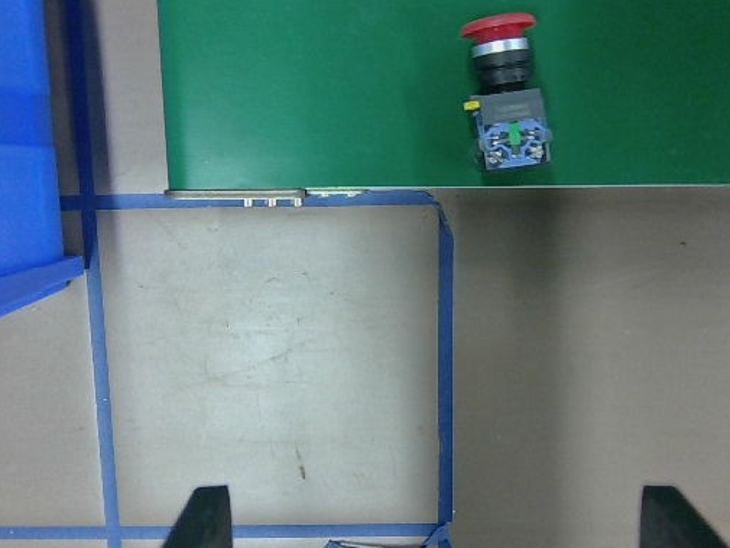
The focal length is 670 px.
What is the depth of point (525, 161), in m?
0.354
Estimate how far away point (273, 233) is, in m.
0.454
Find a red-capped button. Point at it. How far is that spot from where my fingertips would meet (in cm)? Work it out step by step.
Where the fingertips would meet: pixel (441, 499), depth ≈ 16.0 cm
Red-capped button: pixel (509, 25), depth ≈ 35.1 cm
Forward = object depth − fingertip depth = 35.1 − 16.0 = 19.1 cm
Right of the fingertips ≈ 5.0 cm
Down from the fingertips ≈ -18.0 cm
Straight-line distance = √(forward² + right² + down²) = √(19.1² + 5.0² + (-18.0)²) = 26.7 cm
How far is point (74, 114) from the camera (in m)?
0.441
